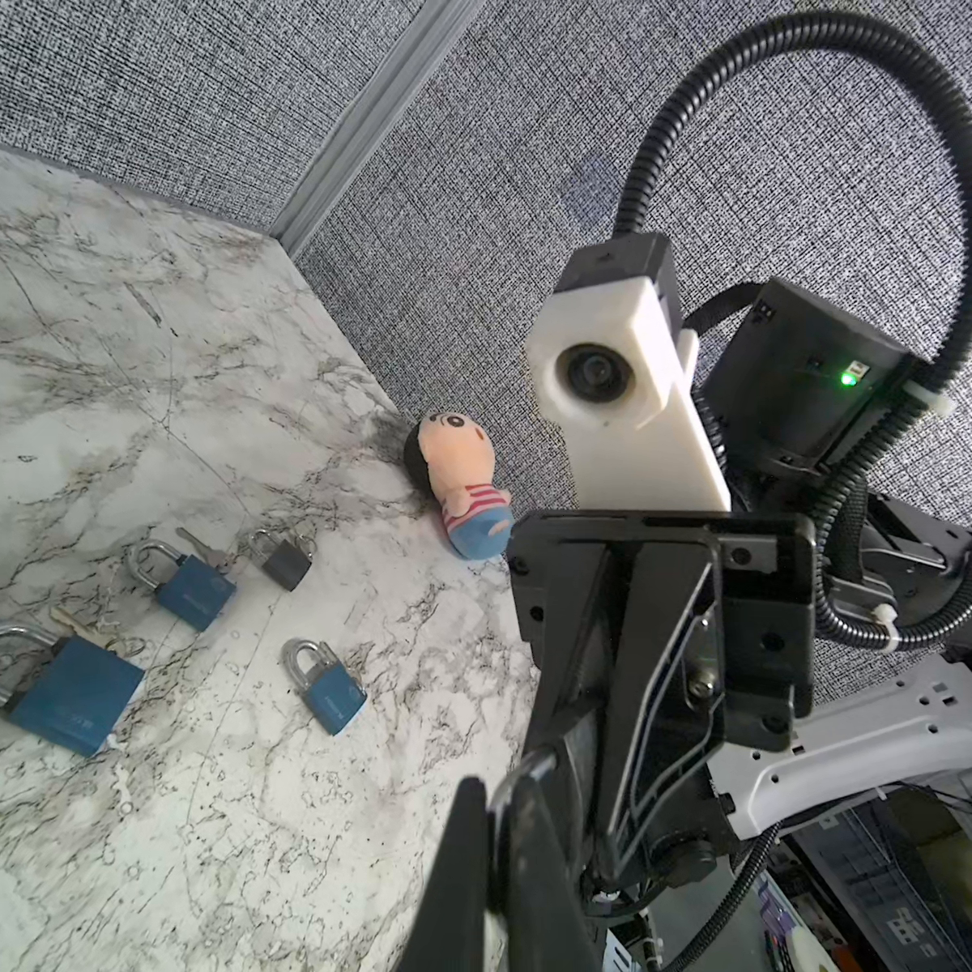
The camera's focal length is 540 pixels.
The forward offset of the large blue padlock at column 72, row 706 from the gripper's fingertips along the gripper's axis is 128 millimetres.
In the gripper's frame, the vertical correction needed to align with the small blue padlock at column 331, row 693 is 192 millimetres down.
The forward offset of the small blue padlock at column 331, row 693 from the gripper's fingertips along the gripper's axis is 217 millimetres.
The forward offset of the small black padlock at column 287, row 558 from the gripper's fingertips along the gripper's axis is 295 millimetres.
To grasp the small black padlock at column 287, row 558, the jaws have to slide left.
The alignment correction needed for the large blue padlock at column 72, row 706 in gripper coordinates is 196 millimetres left and 108 millimetres down.
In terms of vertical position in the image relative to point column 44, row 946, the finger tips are further up.
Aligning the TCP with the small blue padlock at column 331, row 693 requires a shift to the left.
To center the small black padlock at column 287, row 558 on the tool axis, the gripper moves 153 millimetres left and 138 millimetres down.
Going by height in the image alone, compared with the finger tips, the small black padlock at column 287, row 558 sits higher.
